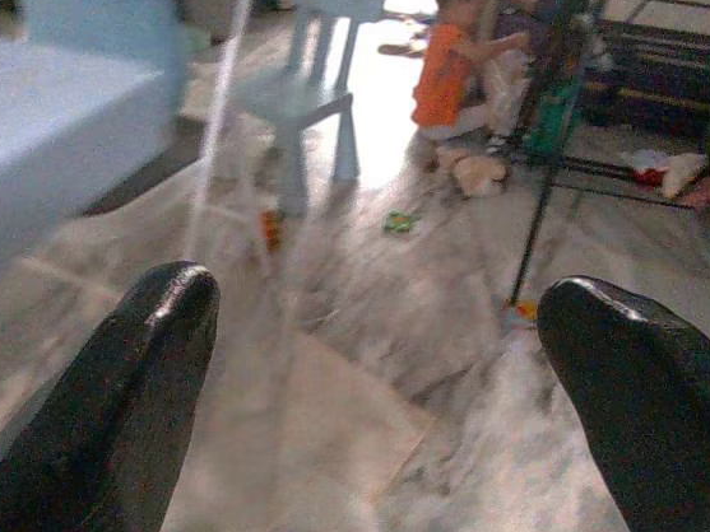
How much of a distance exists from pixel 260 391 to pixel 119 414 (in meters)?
0.915

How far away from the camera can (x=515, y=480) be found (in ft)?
2.826

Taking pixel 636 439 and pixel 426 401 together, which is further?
pixel 426 401

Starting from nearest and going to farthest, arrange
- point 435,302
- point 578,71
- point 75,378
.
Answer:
point 75,378 → point 578,71 → point 435,302

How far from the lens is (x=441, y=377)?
3.280ft

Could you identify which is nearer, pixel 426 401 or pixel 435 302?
pixel 426 401

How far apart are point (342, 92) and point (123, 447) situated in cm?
134.6

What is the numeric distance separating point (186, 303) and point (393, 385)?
924 mm

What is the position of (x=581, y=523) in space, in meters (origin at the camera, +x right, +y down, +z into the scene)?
(0.355, 0.404, 0.819)

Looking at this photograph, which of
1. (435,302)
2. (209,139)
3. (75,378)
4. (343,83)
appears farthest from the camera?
(343,83)

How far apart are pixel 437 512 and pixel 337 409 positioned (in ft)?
0.773

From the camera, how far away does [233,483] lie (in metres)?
0.823

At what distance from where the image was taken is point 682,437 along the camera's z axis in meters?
0.066

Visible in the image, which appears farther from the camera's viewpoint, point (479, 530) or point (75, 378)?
point (479, 530)

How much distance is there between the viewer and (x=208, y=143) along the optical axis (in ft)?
2.567

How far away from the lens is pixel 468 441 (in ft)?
2.974

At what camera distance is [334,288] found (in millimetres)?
1153

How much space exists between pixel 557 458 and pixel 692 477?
0.936m

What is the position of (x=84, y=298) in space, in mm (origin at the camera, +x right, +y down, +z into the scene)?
(-552, 67, 1060)

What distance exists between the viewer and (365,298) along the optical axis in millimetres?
1141

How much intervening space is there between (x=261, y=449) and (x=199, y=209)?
0.407m

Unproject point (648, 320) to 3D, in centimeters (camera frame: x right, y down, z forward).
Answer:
(4.4, 0.8, 7.7)

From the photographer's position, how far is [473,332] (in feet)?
3.583
